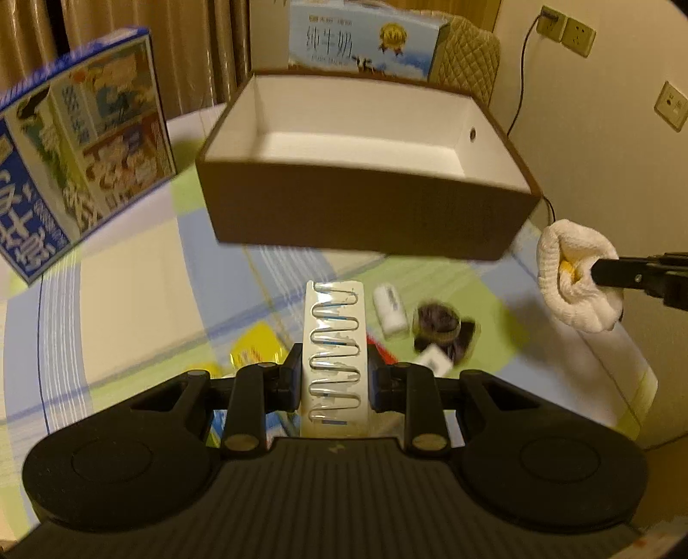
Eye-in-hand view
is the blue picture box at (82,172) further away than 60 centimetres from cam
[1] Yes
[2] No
[2] No
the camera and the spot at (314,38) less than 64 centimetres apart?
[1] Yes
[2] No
[1] Yes
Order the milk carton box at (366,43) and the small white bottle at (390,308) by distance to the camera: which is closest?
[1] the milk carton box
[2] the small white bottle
[2] the small white bottle
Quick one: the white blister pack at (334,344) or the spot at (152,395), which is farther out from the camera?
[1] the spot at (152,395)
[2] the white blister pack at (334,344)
[2] the white blister pack at (334,344)
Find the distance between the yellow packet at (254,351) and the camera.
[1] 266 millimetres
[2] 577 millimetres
[1] 266 millimetres
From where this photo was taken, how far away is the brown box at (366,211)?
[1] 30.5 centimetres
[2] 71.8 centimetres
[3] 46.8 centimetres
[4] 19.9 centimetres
[1] 30.5 centimetres
